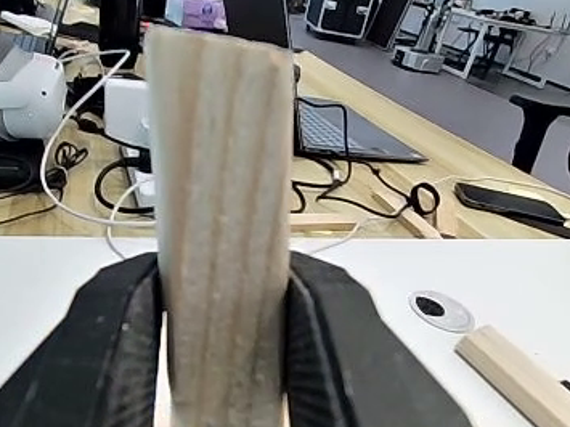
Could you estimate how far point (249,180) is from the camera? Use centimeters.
Around 8.0 cm.
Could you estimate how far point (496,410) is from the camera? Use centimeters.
Around 37.0 cm.
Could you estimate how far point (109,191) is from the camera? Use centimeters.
Around 52.7 cm.
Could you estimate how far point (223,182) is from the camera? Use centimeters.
Around 7.9 cm.
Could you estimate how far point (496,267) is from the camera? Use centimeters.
Around 57.8 cm.
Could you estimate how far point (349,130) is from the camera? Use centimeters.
Around 94.5 cm.
